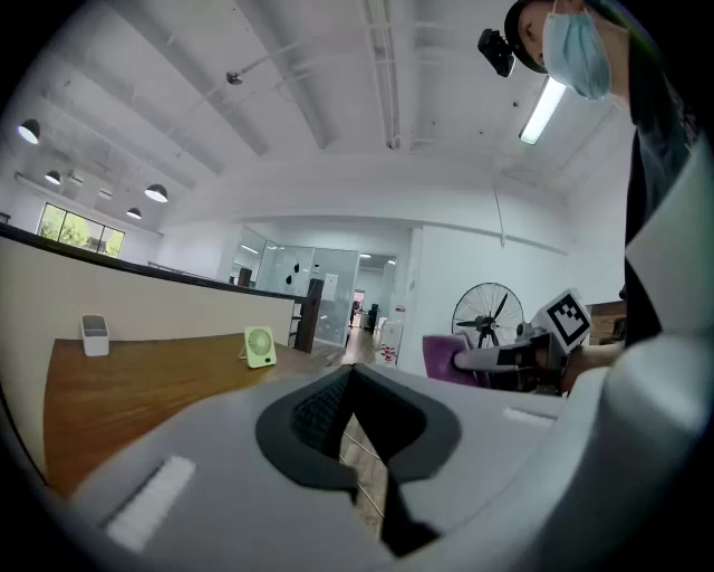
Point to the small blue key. The camera can't see the small blue key from here.
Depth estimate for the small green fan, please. about 63 centimetres
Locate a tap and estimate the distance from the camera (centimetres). The camera can't see the tap from here.
